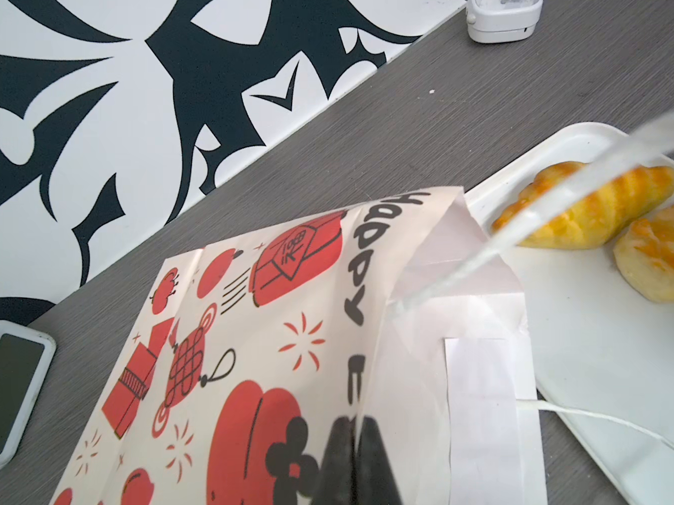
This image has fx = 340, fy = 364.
pixel column 328, row 30 z distance from camera	48cm
sensor-to-pixel column 171, row 335 distance	21cm
depth to pixel column 211, row 15	41cm
pixel column 87, row 460 ↔ pixel column 302, row 48 distance	48cm
deeper object, pixel column 302, row 48 vs pixel column 625, row 396	pixel column 302, row 48
